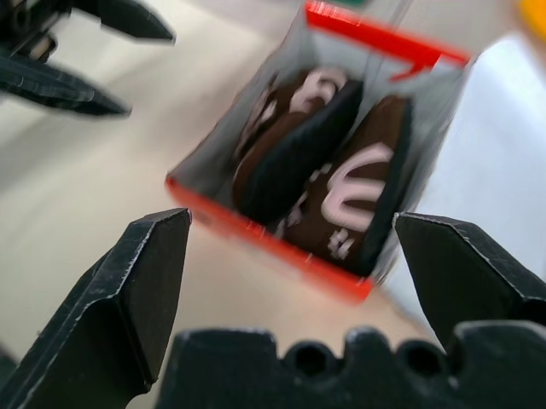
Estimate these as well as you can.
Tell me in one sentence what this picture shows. A gripper's dark jaws frame a grey box with red-orange edges that holds soft brown and black items with pink markings, on a pale surface.
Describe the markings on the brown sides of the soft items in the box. Pale pink curvy shapes
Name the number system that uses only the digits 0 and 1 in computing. Binary
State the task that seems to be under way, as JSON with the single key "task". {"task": "putting soft brown and black items into a box or taking them out"}
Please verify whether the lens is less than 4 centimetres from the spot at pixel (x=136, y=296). No.
